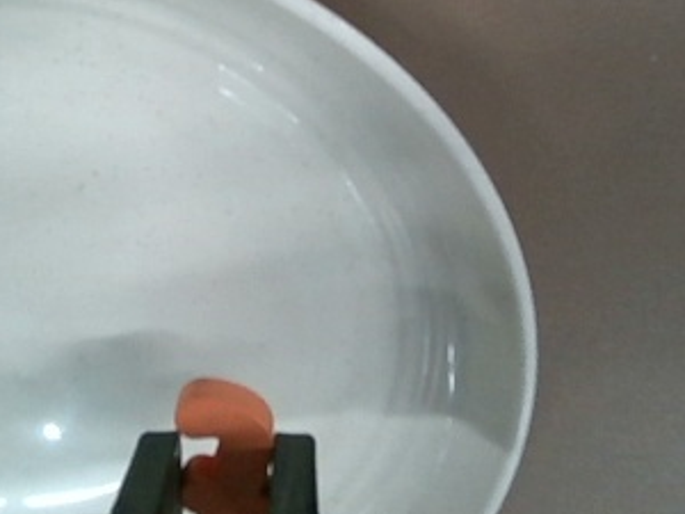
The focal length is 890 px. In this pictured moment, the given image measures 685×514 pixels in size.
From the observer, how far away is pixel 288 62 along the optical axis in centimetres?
14.7

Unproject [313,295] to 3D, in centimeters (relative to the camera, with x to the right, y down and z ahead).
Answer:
(-0.6, 0.8, 18.3)

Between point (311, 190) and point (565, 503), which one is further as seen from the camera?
point (565, 503)

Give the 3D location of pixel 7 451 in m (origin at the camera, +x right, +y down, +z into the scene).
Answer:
(-0.072, 0.042, 0.191)

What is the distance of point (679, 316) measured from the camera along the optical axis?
20.7cm

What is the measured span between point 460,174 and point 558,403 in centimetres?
8.3

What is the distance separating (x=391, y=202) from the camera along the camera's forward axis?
16.7 centimetres

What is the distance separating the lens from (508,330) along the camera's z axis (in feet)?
0.568

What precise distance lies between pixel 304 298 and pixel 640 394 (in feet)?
0.292

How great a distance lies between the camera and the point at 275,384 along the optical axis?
19.3 cm

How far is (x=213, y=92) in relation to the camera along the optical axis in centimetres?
15.4

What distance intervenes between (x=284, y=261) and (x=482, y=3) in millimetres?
63

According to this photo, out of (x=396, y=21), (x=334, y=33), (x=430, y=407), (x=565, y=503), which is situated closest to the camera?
(x=334, y=33)

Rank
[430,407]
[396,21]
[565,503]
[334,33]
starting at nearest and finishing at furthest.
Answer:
[334,33] < [396,21] < [430,407] < [565,503]

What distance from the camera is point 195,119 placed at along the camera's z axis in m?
0.157

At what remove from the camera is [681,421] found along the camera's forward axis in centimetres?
22.5

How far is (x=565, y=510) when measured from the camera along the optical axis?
23.4 cm

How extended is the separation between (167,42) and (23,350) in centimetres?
7.3

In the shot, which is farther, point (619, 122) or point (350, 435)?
point (350, 435)

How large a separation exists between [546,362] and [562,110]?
2.45 inches

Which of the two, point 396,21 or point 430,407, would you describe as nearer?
point 396,21

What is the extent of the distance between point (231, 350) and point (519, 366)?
5.8 centimetres

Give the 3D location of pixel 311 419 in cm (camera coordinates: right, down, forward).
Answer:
(-0.7, 3.5, 19.9)
